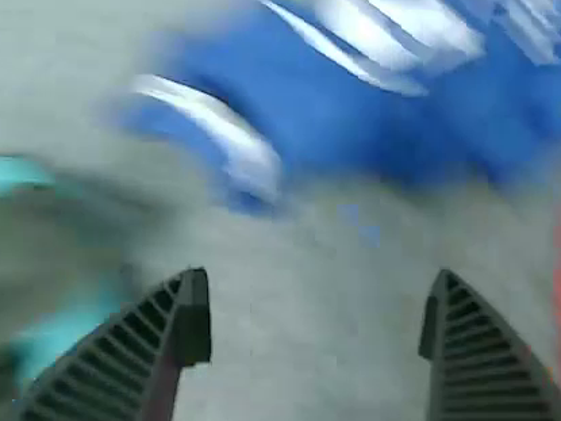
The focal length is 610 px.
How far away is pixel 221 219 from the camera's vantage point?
338 millimetres

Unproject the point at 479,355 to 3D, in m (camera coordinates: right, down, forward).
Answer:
(0.033, 0.024, 0.105)

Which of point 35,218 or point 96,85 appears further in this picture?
point 96,85

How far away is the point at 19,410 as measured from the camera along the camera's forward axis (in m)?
0.089

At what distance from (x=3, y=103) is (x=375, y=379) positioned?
26.0 centimetres

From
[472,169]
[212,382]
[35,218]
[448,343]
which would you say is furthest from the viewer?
[472,169]

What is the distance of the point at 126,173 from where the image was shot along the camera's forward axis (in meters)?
0.342

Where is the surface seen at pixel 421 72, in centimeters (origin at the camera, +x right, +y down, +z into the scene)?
(7.5, -7.4, 32.8)

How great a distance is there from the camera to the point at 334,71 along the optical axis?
316 millimetres

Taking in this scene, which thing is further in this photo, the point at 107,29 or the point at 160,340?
the point at 107,29

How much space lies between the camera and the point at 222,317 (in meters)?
0.324

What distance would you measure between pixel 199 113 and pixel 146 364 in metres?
0.219

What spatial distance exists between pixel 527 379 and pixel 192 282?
0.063 meters

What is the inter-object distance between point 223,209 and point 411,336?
0.121 meters

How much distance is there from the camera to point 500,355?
0.103 meters

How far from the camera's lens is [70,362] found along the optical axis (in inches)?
3.93

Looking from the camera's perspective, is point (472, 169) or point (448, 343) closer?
point (448, 343)

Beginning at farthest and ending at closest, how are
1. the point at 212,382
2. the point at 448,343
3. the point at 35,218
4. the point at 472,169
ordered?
the point at 472,169 > the point at 212,382 > the point at 35,218 > the point at 448,343

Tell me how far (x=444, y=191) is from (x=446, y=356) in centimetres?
25.5

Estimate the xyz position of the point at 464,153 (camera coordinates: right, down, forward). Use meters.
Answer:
(0.100, -0.031, 0.340)

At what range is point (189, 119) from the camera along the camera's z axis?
310 mm

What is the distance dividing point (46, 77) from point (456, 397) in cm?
32.6

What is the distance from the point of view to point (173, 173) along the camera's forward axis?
1.126ft
